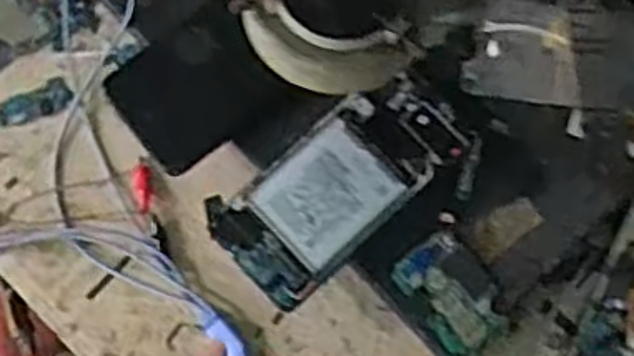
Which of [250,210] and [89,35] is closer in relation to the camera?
[250,210]

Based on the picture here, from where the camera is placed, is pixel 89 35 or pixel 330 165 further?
pixel 89 35

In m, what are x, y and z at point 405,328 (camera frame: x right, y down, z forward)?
(0.055, 0.093, 0.575)

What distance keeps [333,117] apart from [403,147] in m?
0.046

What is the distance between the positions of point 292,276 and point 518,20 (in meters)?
0.227

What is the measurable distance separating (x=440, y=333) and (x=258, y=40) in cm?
21.1

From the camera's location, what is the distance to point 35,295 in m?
0.580

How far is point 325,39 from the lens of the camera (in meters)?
0.451

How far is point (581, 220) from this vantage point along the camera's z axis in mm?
577

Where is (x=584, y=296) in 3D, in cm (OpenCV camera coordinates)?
(16.8, 7.4, 57.9)

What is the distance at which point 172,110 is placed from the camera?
22.52 inches

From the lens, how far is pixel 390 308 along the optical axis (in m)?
0.578

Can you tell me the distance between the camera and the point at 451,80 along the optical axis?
0.575 metres

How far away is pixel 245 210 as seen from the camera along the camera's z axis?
1.806 feet

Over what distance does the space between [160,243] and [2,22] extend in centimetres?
18.4

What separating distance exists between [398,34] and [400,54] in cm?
1.1

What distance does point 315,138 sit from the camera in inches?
22.10

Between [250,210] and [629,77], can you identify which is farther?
[629,77]

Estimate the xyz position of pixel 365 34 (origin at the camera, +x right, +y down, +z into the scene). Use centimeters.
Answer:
(2.3, -7.0, 45.1)

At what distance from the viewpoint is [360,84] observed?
464 mm
